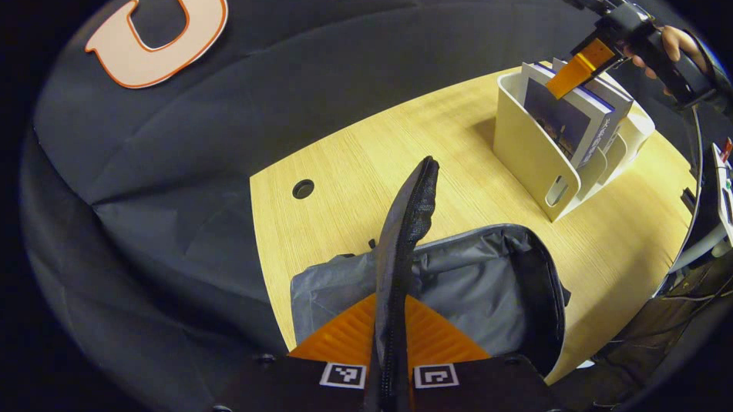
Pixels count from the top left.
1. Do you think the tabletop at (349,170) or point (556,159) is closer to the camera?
Point (556,159).
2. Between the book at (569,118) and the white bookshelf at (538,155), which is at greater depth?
The white bookshelf.
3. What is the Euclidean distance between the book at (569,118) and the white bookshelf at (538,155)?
9.7 centimeters.
